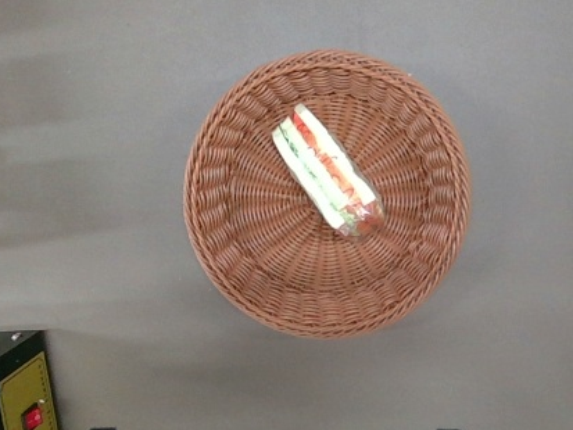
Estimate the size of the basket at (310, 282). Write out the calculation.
Actual size ≈ 29.2 cm
Edge pixels: (238, 307), (414, 82)
Size in the image = √((414 - 238)² + (307 - 82)²) = 286 px
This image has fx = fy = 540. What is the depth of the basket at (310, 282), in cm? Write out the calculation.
Depth = focal length · actual size / size in the image = 540 · 29.2 / 286 = 55.1 cm
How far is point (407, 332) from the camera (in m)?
0.637
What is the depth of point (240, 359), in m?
0.644
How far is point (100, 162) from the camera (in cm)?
59.8
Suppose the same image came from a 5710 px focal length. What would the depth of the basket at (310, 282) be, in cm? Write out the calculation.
Depth = focal length · actual size / size in the image = 5710 · 29.2 / 286 = 583.0 cm
